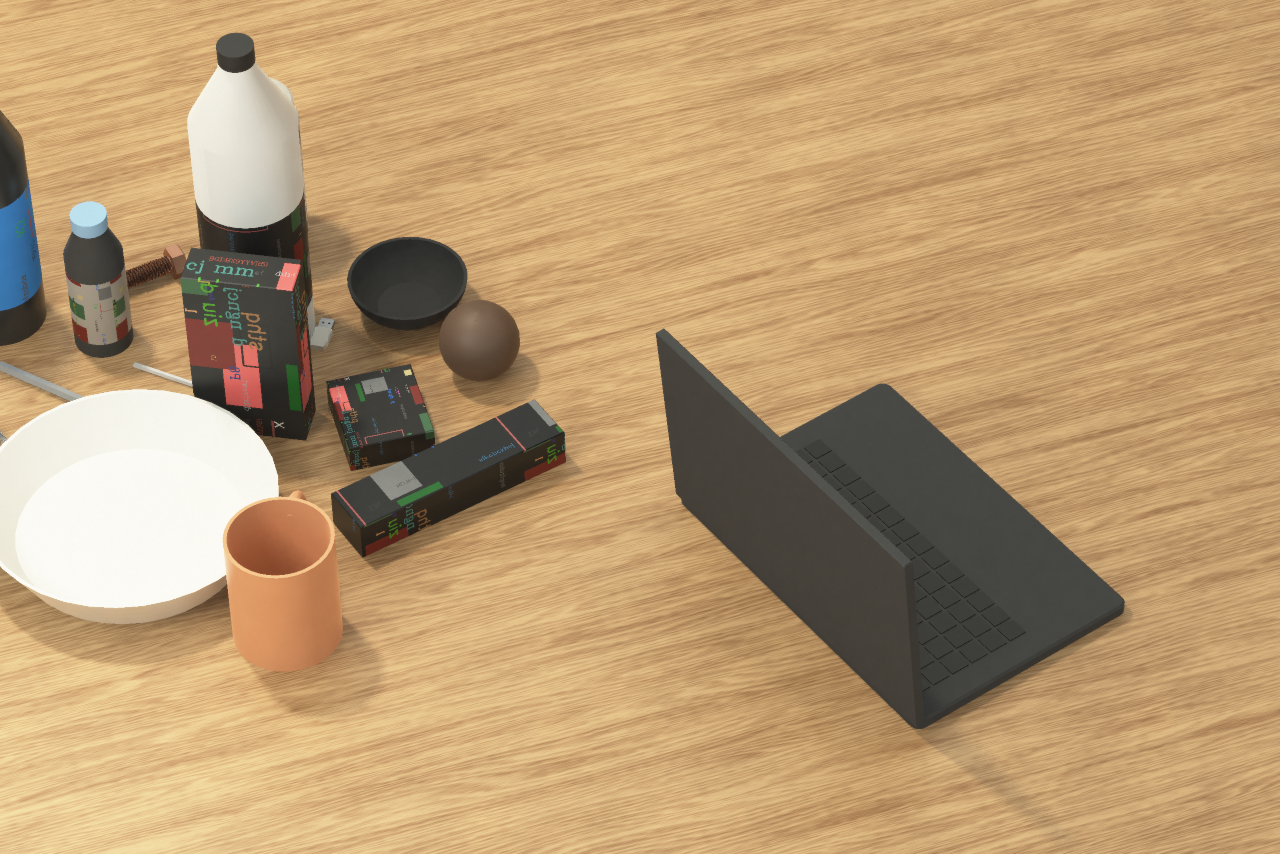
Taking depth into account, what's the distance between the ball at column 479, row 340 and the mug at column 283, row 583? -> It's about 0.34 metres.
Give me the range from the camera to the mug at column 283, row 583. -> 3.77 metres or so.
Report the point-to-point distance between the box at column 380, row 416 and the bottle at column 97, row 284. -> Looks like 0.26 metres.
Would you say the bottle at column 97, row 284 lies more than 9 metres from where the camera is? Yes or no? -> No
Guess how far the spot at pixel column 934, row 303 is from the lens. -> Looks like 4.11 metres.
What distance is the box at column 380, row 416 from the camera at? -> Looks like 3.99 metres.
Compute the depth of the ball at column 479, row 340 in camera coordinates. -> Roughly 4.01 metres.
